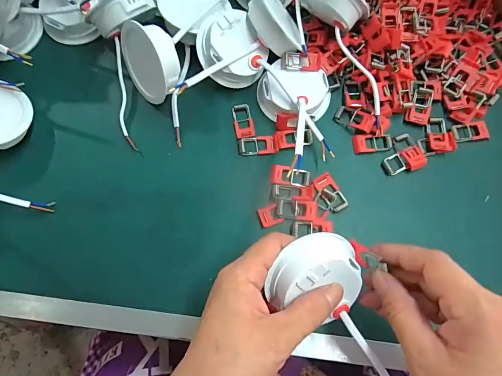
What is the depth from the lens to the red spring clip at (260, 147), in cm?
32.5
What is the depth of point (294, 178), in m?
0.316
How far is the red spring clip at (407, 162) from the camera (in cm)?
31.9
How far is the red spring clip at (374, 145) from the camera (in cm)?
32.6
